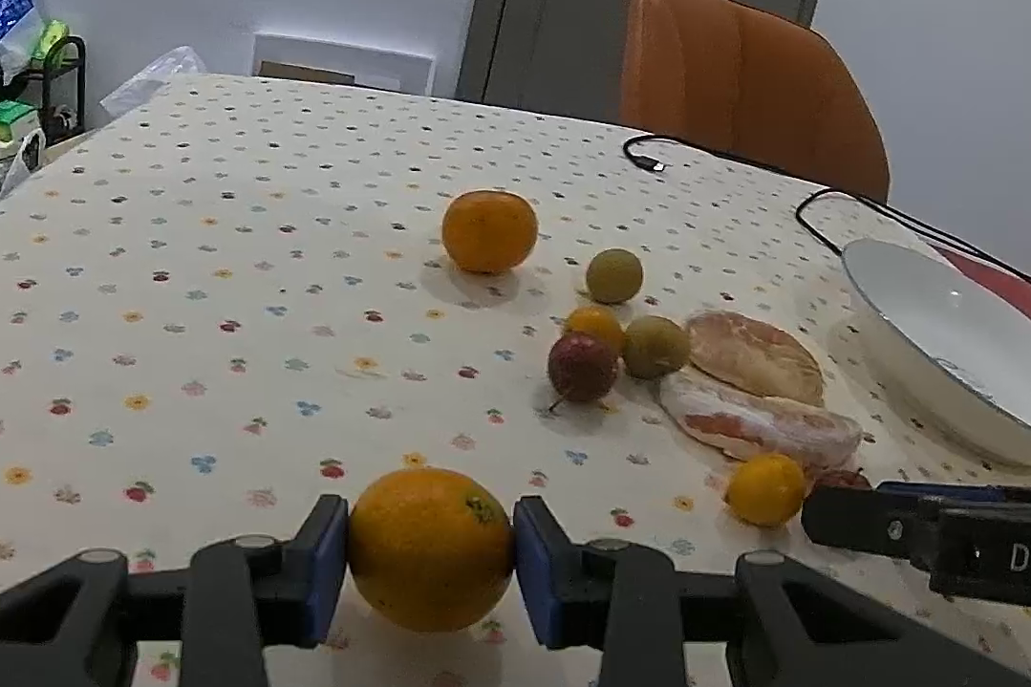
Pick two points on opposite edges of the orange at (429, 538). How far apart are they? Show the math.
Actual size ≈ 3.5 cm
Opposite edges: (429, 467), (429, 632)
Size in the image = 632 - 467 = 165 px
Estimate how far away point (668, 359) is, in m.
0.269
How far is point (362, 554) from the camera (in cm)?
13.9
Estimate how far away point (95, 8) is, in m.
1.571
